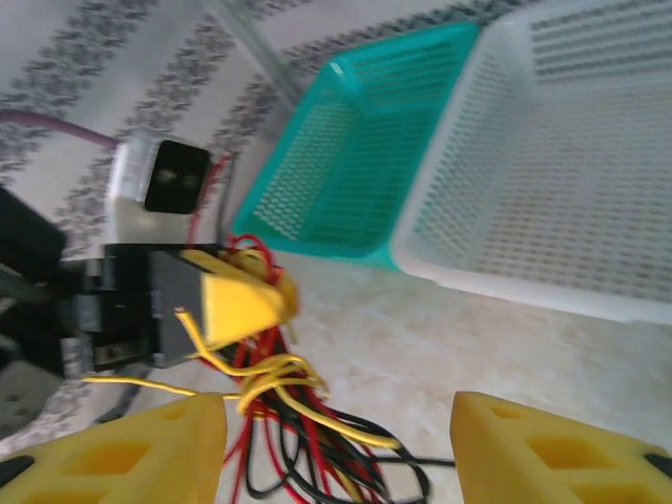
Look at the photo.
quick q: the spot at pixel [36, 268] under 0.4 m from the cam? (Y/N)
Y
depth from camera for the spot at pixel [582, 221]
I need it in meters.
0.412 m
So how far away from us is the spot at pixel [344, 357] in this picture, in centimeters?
49.4 cm
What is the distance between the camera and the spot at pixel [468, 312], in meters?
0.438 m
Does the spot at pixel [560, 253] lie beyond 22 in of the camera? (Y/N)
N
